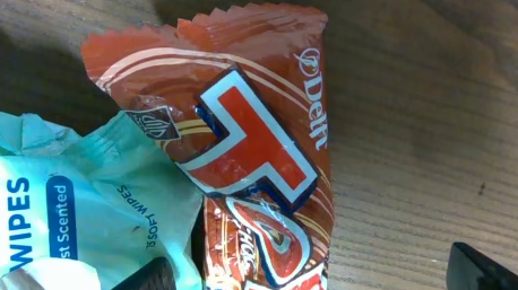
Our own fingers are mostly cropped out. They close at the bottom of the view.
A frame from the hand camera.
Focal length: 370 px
- fingertips to the teal packet: Left: 5.3cm / up: 2.9cm / back: 0.3cm.
